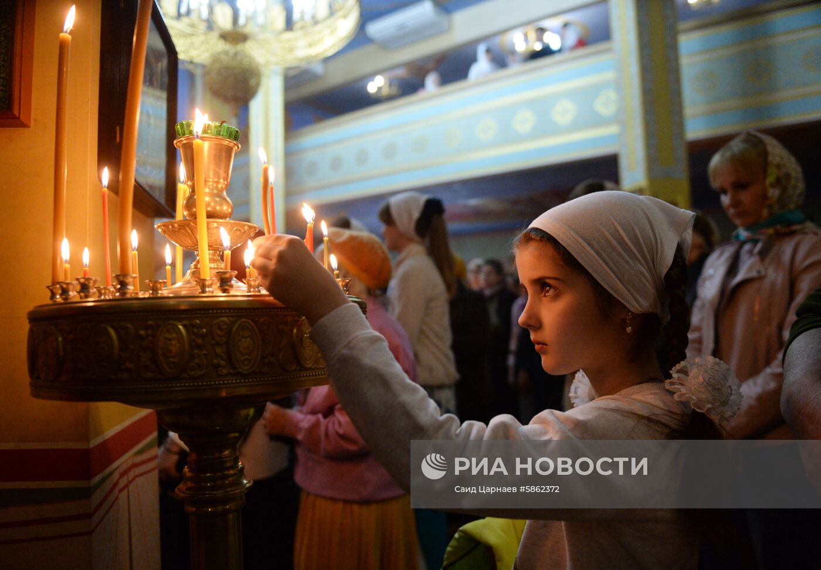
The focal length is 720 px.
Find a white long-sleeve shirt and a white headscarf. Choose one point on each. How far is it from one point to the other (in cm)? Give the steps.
White long-sleeve shirt: at (424, 315), depth ≈ 266.6 cm
White headscarf: at (622, 243), depth ≈ 98.3 cm
Difference in the image plane ≈ 29.4 cm
Depth difference = 266.6 − 98.3 = 168.3 cm
Straight-line distance = √(difference in the image plane² + depth difference²) = √(29.4² + 168.3²) = 170.8 cm
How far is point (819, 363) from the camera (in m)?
0.988
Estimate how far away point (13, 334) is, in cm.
109.6
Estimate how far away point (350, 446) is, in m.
1.745
